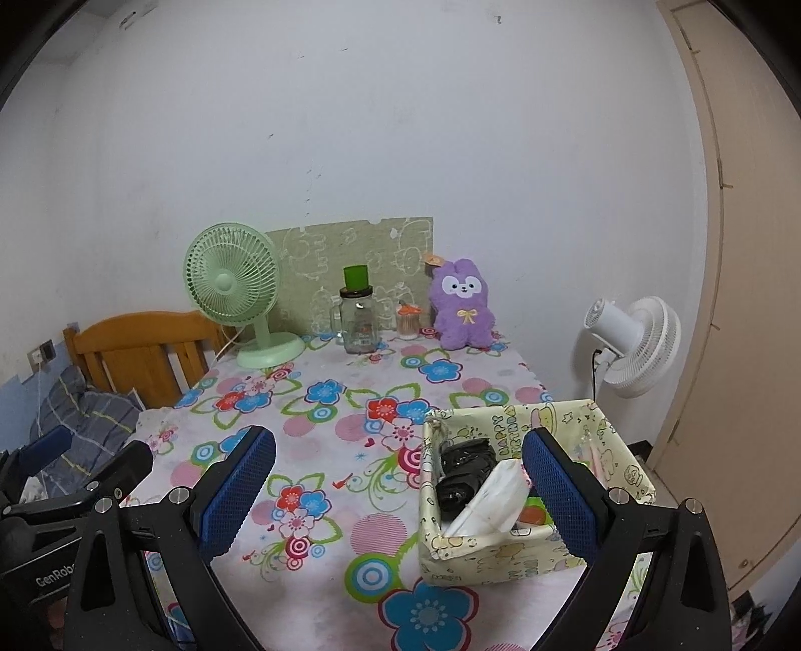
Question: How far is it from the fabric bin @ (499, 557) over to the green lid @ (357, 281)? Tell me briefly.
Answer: Approximately 56 cm.

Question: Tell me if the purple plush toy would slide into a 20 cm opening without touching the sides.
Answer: Yes

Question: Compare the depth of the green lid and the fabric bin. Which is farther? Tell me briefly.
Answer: Probably the green lid.

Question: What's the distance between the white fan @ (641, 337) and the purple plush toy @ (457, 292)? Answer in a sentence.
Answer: They're about 50 cm apart.

